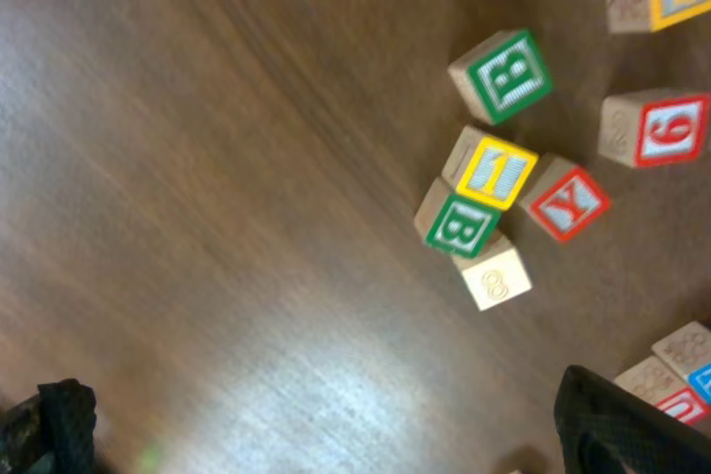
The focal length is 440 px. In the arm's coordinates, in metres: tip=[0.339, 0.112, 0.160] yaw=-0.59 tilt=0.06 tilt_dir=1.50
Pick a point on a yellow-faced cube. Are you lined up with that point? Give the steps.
Yellow-faced cube: pixel (488, 169)
Spot straight below the gripper: (319, 187)
Gap right in the image ≈ 0.082 m
Gap up in the image ≈ 0.019 m
Image right, in the arm's axes = (cos(yaw), sin(yaw)) = (cos(-0.59), sin(-0.59)) = (0.831, -0.556)
Image up, in the arm's axes = (-sin(yaw), cos(yaw)) = (0.556, 0.831)
Move = gap right × image right + gap up × image up = 0.082 × (0.831, -0.556) + 0.019 × (0.556, 0.831) = (0.079, -0.030) m
New position = tip + move = (0.339, 0.112) + (0.079, -0.030) = (0.418, 0.082) m
Length of the move = √(0.079² + (-0.030)²) = 0.085 m
Lined up (within 0.02 m)? 0.085 ≥ 0.02, so no
